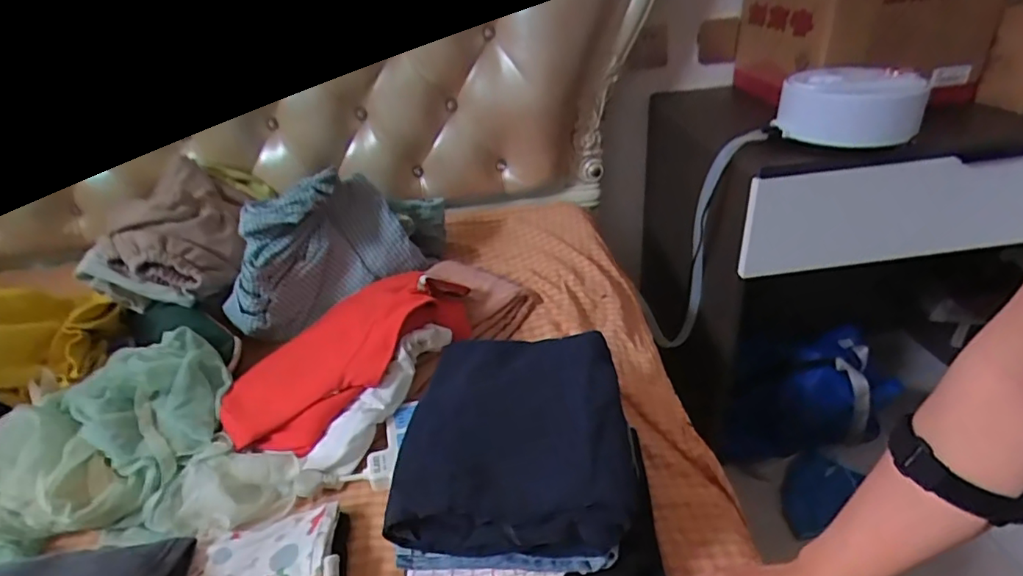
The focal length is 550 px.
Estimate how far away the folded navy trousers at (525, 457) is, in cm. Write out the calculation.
Opposite edges: (389, 488), (640, 488)
True span: about 25.0 cm
Span in pixels = 640 - 389 = 251 px
Depth = focal length * true span / span in pixels = 550 * 25.0 / 251 = 54.8 cm
